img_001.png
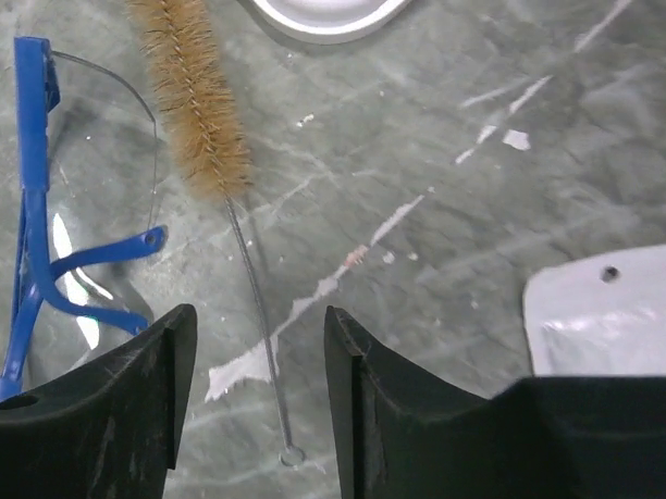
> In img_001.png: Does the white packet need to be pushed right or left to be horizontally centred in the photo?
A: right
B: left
B
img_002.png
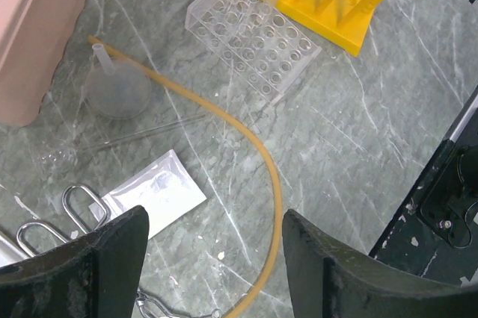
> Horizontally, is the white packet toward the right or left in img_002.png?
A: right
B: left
B
